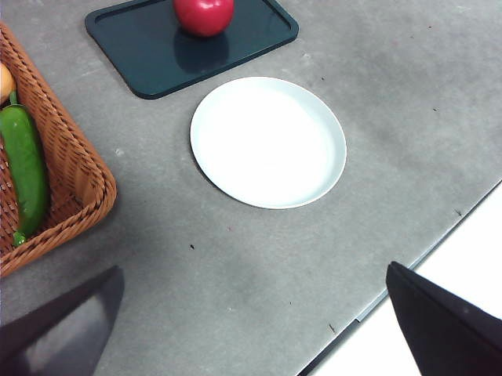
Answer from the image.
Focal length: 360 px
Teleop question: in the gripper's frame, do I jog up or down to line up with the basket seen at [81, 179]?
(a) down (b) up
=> (a) down
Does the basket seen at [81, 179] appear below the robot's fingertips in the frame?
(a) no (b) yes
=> (a) no
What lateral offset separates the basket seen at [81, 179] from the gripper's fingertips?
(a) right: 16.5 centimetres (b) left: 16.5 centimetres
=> (b) left: 16.5 centimetres
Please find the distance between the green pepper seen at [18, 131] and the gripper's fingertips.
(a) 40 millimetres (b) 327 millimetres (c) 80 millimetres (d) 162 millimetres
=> (b) 327 millimetres
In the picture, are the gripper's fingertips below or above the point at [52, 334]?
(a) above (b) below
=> (a) above
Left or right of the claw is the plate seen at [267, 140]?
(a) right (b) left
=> (a) right
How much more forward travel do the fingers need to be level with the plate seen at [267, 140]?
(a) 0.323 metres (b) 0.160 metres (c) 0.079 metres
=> (a) 0.323 metres
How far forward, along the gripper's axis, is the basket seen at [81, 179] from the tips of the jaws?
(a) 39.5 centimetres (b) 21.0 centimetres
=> (b) 21.0 centimetres
